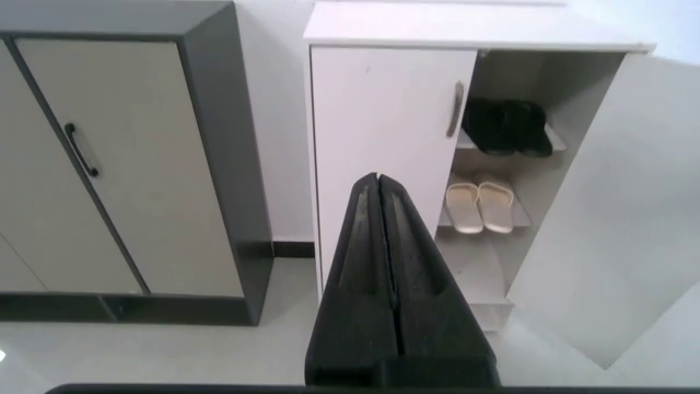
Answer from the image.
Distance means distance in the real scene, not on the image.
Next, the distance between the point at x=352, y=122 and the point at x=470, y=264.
around 56.9 cm

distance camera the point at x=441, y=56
around 50.3 cm

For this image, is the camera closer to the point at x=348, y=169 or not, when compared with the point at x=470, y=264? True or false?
true

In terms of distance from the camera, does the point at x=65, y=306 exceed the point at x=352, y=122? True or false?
true

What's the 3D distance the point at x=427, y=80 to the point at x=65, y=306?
around 102.9 cm

